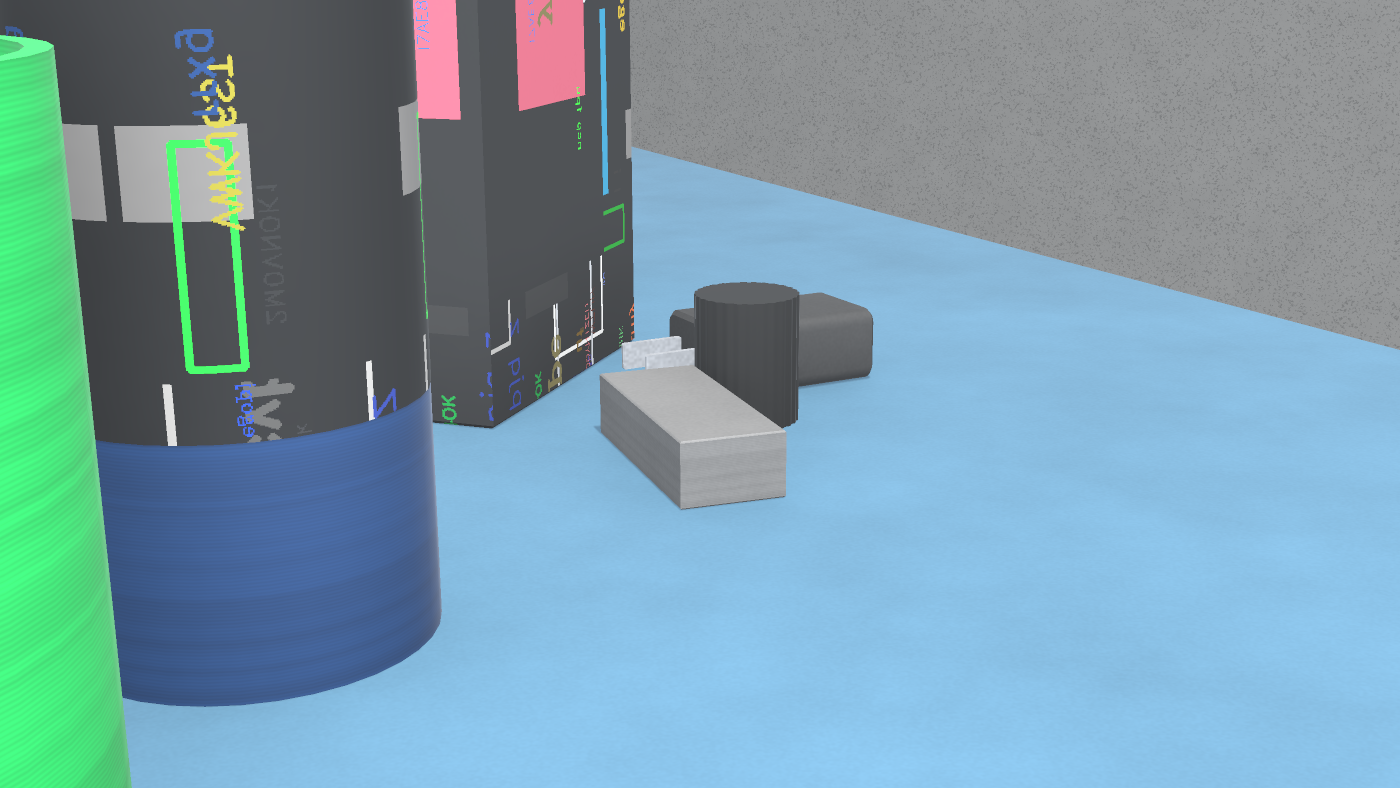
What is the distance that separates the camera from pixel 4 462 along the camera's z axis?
16.9 cm

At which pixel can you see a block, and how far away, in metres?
(693, 436), 0.329 metres

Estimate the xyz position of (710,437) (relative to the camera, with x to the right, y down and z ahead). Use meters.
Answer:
(0.002, 0.008, 0.328)

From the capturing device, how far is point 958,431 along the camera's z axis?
379 millimetres

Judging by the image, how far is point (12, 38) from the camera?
0.645 feet

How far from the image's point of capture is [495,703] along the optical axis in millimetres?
248

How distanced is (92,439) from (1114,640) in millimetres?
159

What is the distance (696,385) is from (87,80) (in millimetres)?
167

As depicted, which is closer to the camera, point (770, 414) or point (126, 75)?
point (126, 75)

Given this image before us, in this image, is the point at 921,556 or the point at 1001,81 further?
the point at 1001,81

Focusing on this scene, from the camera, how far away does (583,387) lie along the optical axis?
0.416m

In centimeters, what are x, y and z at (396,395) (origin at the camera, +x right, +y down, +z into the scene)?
(-4.5, 0.0, 25.3)

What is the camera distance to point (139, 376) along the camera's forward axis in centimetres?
23.4

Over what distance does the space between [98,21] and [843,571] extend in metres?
0.152

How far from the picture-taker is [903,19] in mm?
2796

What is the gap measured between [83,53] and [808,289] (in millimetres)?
323

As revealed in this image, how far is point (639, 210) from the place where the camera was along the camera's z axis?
0.669 m

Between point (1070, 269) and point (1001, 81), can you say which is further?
point (1001, 81)
